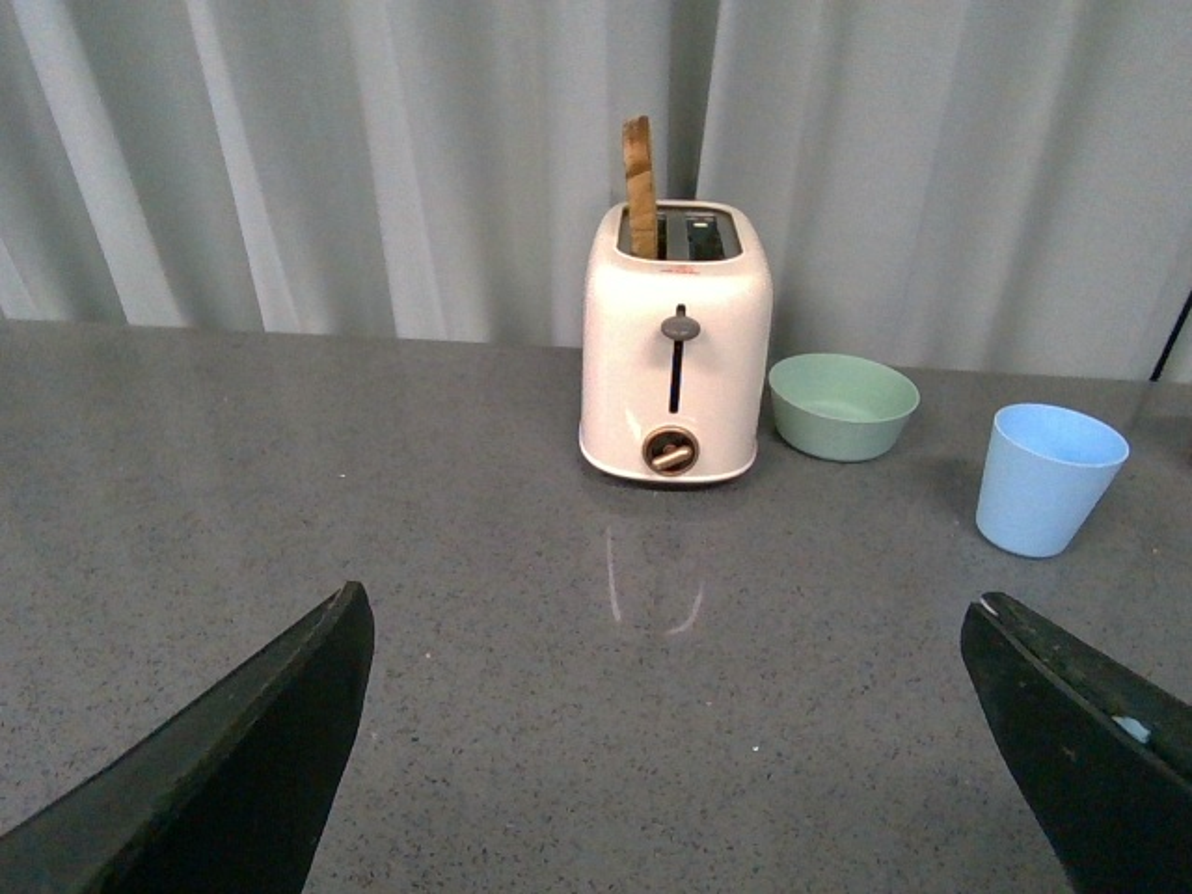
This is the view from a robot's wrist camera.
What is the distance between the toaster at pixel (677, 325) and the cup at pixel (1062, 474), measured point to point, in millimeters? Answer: 253 mm
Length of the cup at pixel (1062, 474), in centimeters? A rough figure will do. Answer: 10 cm
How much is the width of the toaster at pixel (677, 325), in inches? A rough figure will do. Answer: 5 in
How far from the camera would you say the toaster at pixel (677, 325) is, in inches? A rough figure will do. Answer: 18 in
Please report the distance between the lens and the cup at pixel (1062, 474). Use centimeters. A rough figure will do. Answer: 45 cm
